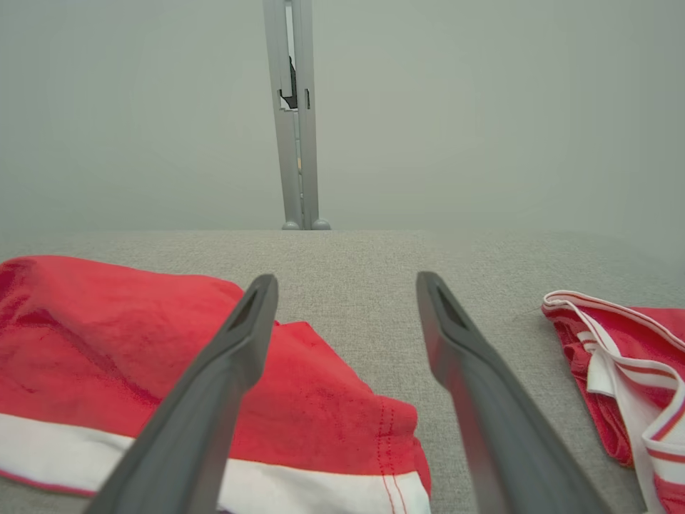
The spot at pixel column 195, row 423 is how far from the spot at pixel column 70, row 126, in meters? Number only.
0.81
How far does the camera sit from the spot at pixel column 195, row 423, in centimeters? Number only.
6
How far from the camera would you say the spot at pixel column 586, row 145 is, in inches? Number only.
27
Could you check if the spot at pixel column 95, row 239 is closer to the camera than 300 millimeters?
No.
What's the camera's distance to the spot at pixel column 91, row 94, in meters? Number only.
0.62
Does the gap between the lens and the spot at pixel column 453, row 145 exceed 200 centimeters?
No.
